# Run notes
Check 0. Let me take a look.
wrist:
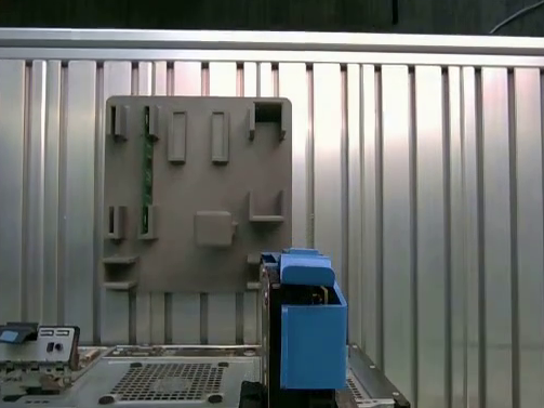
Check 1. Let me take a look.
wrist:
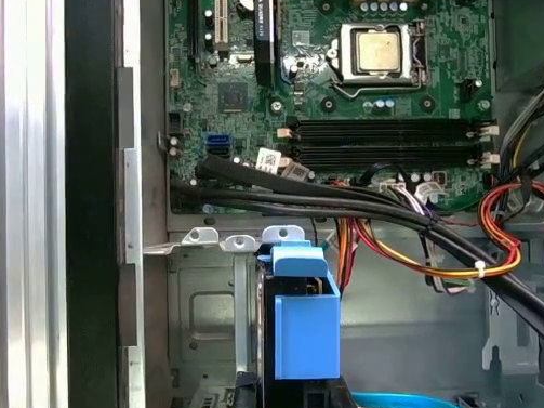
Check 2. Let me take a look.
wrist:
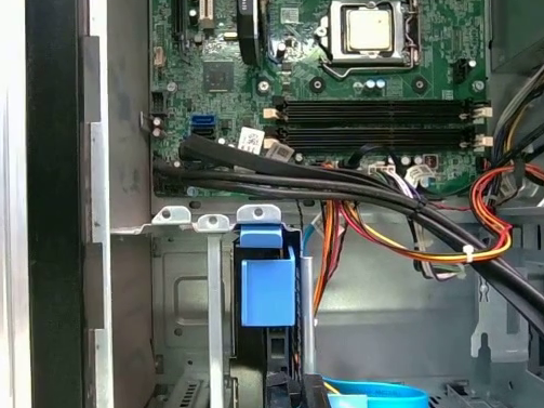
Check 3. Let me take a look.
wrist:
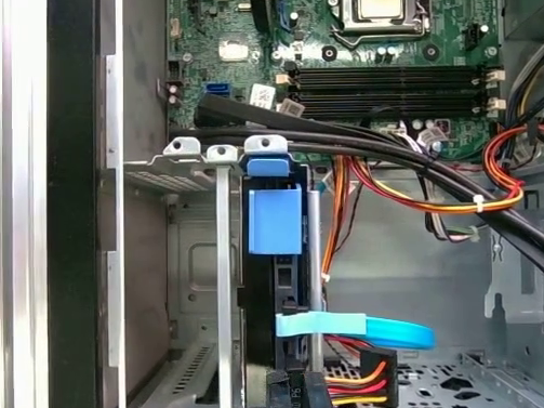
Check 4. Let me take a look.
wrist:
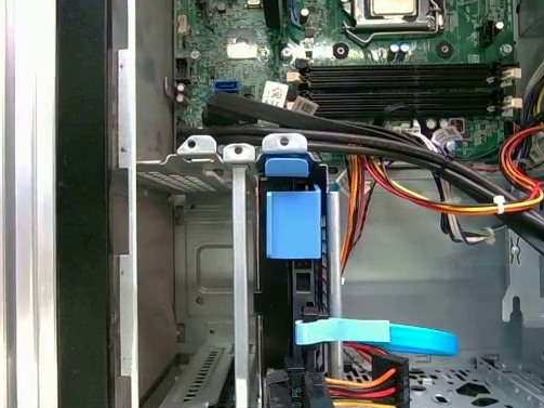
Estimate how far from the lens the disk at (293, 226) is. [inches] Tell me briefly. Around 6 inches.
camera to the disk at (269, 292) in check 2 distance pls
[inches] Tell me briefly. Depth: 7 inches.
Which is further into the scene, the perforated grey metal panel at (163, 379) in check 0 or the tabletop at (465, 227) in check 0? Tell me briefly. The more distant is the tabletop.
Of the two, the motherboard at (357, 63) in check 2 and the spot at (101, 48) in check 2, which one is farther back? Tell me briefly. It would be the motherboard at (357, 63) in check 2.
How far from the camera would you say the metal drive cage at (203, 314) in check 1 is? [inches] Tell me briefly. I'd estimate 13 inches.
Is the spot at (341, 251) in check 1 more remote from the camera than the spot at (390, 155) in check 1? no
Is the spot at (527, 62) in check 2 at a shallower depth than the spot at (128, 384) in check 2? no
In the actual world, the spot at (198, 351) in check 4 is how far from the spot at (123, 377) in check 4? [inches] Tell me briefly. I'd say 7 inches.
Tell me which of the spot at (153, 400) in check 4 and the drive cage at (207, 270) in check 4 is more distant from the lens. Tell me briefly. I'd go with the drive cage at (207, 270) in check 4.
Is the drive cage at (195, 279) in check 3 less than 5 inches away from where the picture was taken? no
